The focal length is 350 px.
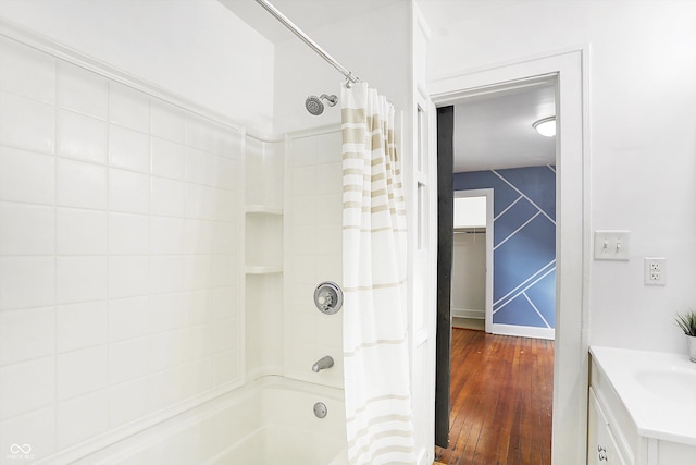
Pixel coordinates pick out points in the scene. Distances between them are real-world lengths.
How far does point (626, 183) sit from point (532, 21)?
90 cm

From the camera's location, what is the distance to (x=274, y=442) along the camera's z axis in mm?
1759

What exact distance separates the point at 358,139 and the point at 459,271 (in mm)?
5069

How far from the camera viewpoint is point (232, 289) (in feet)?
5.55

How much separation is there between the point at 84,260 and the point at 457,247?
216 inches

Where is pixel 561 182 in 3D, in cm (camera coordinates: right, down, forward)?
(100, -23, 166)

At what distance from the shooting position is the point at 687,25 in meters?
1.47

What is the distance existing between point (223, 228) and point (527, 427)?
2485 mm

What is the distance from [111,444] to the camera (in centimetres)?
118

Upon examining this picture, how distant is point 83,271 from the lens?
112cm

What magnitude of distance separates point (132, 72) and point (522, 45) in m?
1.74

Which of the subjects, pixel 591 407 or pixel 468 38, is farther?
pixel 468 38

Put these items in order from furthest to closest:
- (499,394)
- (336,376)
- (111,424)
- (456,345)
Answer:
(456,345), (499,394), (336,376), (111,424)

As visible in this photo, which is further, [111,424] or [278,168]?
[278,168]

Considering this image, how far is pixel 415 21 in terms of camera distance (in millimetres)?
1689

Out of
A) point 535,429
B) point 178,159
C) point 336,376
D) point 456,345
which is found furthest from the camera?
point 456,345

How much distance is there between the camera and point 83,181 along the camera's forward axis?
3.68 ft

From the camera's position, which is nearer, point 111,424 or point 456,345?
point 111,424

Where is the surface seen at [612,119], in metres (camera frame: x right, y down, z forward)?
(1.18, -0.50, 1.57)

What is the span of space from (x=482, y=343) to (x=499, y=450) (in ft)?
8.19

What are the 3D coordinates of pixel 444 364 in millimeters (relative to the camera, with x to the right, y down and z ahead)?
(567, 776, 2080)

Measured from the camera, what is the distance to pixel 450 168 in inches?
83.0

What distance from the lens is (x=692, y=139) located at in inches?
57.6
